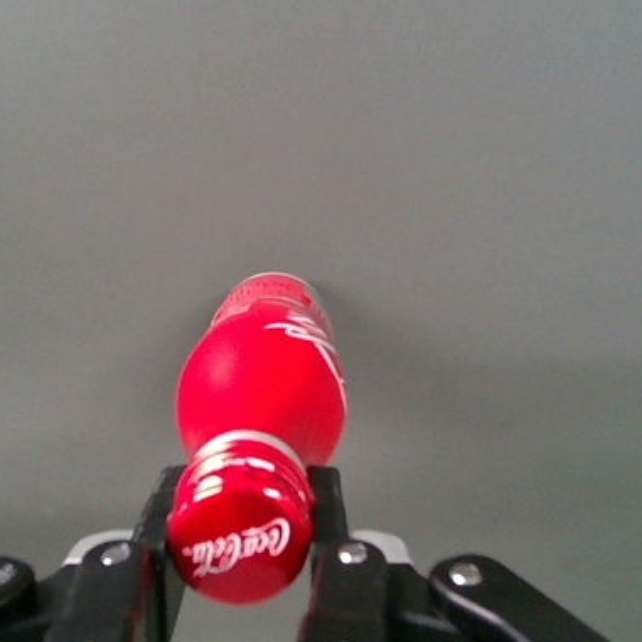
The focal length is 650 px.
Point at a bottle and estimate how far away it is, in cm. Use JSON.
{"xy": [262, 390], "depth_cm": 17.9}
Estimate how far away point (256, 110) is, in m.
0.31
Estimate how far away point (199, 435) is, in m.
0.17
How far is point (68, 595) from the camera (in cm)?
9.9
